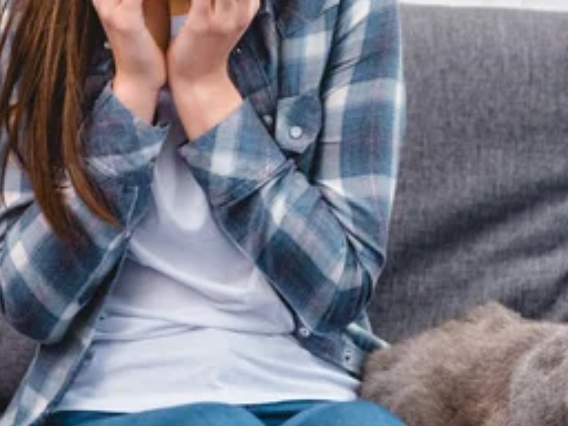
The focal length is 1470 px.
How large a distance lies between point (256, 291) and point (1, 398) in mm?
478

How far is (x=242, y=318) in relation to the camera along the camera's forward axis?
1411 mm

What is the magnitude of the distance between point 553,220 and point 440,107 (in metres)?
0.19

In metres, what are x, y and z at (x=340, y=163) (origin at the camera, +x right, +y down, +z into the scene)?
(0.05, -0.05, 1.42)

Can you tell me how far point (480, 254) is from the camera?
1760mm

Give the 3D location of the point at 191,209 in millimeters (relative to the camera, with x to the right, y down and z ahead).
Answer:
(-89, -3, 1421)

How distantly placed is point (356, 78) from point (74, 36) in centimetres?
28

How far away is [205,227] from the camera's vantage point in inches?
55.7

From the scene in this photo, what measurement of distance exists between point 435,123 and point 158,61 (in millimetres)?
496

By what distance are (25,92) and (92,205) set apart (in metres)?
0.18

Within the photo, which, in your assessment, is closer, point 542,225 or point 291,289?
point 291,289

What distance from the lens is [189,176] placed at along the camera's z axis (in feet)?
4.73

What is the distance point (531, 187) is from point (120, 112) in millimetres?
615

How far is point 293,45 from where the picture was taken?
1.46m

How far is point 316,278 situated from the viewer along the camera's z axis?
4.45 feet

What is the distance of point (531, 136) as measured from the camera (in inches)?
69.6

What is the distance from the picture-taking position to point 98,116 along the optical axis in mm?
1365

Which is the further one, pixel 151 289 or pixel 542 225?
pixel 542 225

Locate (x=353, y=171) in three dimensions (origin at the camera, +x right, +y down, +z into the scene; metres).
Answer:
(0.07, -0.04, 1.42)

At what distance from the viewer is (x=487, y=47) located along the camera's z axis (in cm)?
178

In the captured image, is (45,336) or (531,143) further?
(531,143)
